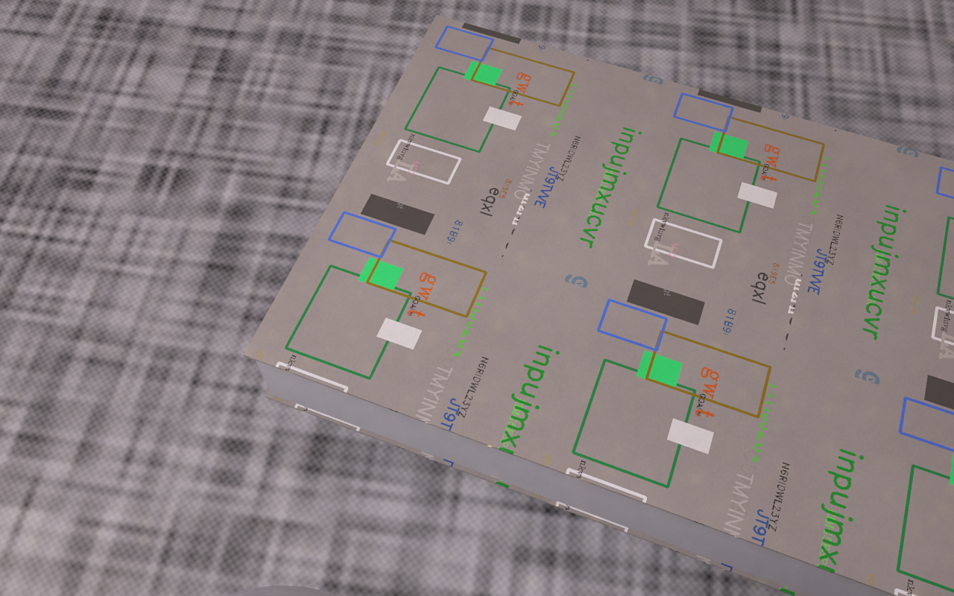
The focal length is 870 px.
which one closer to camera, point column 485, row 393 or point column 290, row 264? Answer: point column 485, row 393
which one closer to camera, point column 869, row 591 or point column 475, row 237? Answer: point column 869, row 591
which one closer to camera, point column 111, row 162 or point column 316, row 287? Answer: point column 316, row 287
